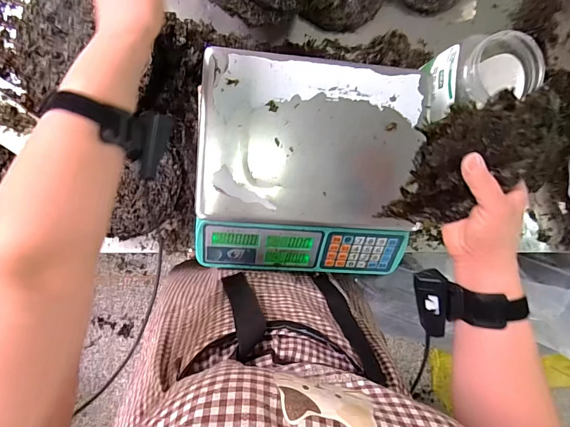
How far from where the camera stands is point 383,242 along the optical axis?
57.3cm

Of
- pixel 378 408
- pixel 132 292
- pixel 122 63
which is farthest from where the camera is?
pixel 132 292

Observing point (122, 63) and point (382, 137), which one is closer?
point (122, 63)

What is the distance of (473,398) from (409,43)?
62.2cm

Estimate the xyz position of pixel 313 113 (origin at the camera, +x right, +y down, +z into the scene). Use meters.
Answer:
(0.039, -0.138, 0.506)

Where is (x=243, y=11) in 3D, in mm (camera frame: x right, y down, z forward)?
(-66, -314, 566)

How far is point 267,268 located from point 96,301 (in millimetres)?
921

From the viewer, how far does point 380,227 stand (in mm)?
547

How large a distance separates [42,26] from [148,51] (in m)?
0.315

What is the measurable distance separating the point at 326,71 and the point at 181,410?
0.445 meters

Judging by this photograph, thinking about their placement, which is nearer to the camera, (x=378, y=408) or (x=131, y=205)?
(x=378, y=408)

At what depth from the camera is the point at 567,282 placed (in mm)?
797

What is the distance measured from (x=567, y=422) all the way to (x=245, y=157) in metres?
1.934

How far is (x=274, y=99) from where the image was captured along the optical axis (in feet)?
1.624

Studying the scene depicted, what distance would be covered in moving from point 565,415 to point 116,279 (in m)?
1.910

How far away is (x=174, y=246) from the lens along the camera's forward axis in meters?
0.670

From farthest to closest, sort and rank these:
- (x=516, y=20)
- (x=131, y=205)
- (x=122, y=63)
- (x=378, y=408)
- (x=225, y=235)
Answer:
(x=516, y=20) → (x=131, y=205) → (x=225, y=235) → (x=122, y=63) → (x=378, y=408)

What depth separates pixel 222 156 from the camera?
49.3 centimetres

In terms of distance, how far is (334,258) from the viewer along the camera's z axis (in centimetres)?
58.3

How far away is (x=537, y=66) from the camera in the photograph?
0.535 metres

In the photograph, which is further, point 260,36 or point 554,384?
point 554,384

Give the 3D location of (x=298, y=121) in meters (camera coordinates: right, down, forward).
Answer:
(0.018, -0.127, 0.504)

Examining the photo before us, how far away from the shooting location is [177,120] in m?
0.641
